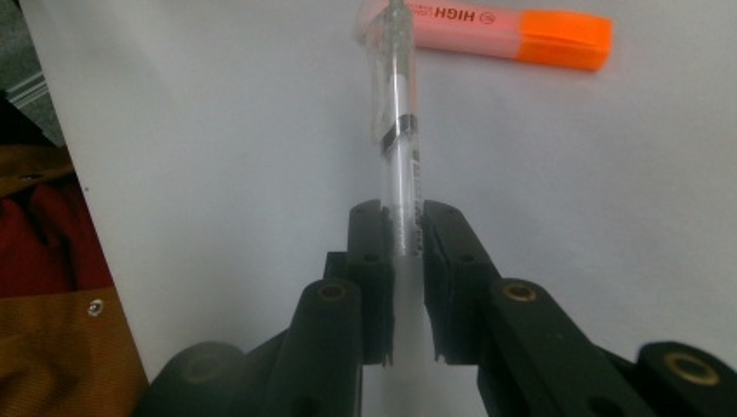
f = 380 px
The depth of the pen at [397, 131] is 9 centimeters.
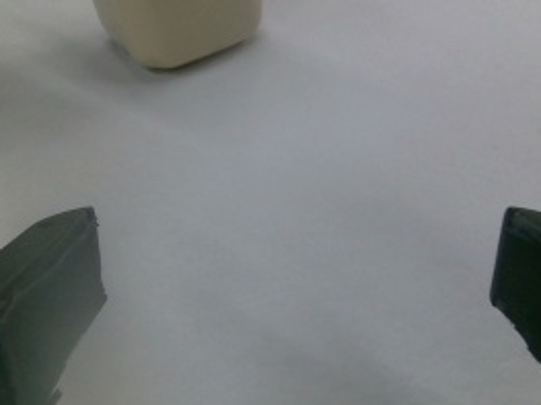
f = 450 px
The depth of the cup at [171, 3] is 21 centimeters.
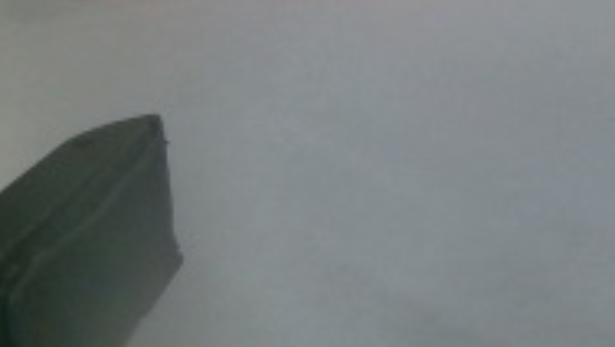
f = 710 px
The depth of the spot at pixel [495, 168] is 15 centimeters.
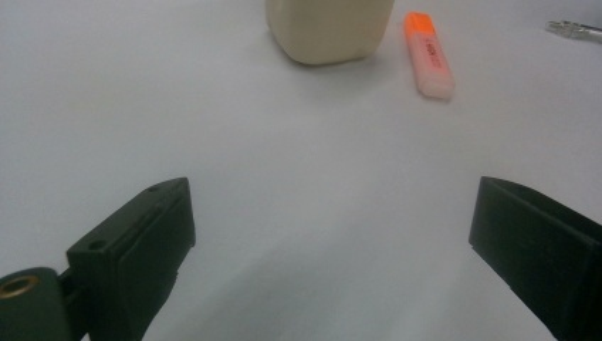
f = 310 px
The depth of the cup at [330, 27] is 21 centimeters.
